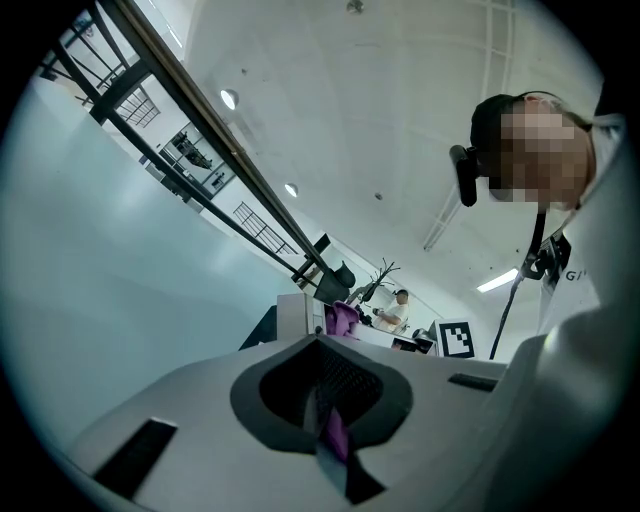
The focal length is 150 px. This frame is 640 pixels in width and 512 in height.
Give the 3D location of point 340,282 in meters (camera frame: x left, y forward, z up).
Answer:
(-0.211, 1.527, -0.279)

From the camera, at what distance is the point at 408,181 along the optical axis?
272.1 centimetres

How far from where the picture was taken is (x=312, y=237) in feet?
16.743

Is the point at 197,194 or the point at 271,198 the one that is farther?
the point at 271,198

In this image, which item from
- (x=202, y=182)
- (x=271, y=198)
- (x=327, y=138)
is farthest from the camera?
(x=202, y=182)

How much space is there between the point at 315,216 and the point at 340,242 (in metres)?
1.330

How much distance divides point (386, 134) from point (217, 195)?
694.7 centimetres

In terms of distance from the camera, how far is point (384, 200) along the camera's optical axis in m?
3.607

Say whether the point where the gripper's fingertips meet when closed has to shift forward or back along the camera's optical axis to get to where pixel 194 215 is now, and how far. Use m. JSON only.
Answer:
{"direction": "forward", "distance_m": 0.261}

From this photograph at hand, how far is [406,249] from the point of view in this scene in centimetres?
392.0

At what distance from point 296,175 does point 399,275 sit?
470.2 centimetres

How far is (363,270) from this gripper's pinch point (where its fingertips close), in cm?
519.0

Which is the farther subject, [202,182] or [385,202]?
[202,182]

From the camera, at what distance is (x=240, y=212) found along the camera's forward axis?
6389mm

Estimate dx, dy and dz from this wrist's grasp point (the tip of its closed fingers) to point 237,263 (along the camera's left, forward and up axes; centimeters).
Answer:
(24.7, 29.8, 3.0)

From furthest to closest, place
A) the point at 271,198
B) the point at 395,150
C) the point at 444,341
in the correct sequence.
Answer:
the point at 395,150, the point at 271,198, the point at 444,341

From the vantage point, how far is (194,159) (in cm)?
444.7

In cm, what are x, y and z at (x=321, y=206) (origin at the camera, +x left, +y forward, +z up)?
(-5.6, 510.3, 170.3)

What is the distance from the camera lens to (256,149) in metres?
4.960

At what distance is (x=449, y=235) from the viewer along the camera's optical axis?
285.1 centimetres

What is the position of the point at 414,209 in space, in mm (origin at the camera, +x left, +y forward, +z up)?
(-2233, 3155, 1087)

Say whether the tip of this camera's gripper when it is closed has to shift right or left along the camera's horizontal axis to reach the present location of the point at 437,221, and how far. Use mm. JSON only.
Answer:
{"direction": "right", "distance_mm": 2604}

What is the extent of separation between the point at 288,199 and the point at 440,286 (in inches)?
231.68

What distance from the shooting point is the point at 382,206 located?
3821mm

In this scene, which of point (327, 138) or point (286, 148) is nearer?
point (327, 138)

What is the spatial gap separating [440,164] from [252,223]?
637.3 cm

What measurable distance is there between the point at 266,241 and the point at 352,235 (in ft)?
10.259
